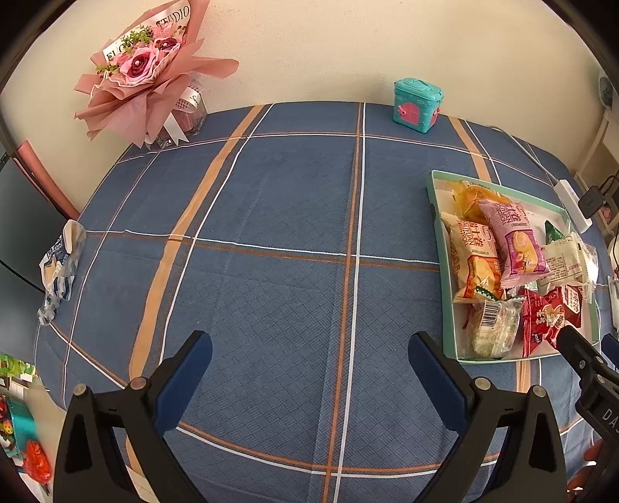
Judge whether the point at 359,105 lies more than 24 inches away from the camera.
No.

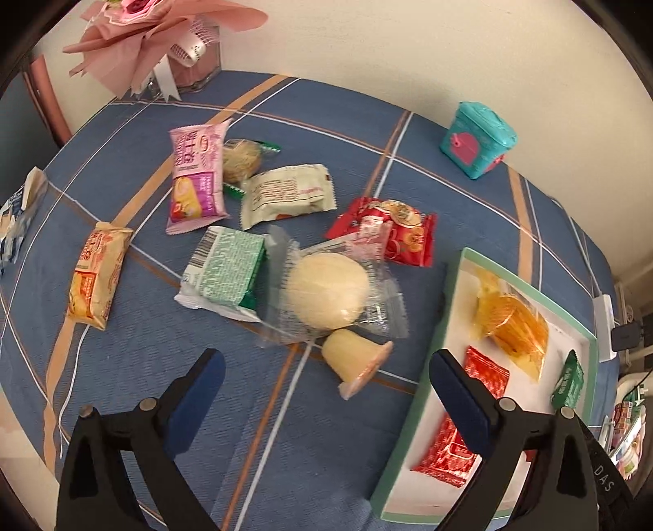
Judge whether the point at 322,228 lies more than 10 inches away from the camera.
No.

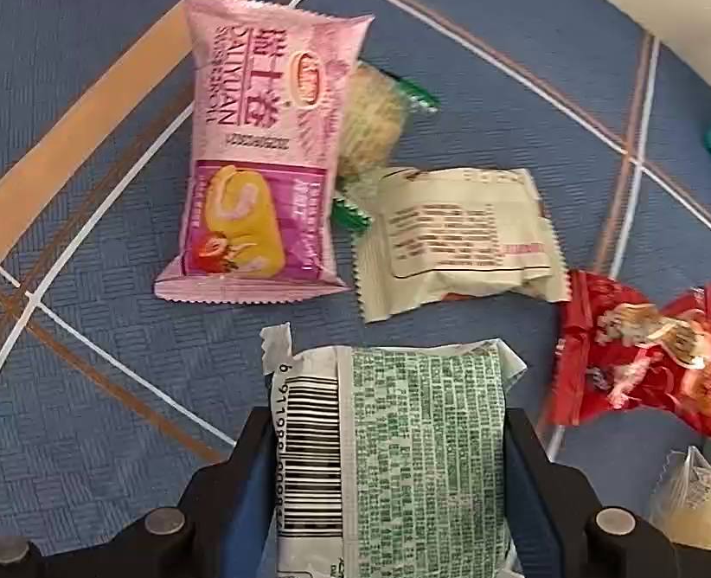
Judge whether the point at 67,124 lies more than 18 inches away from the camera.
No.

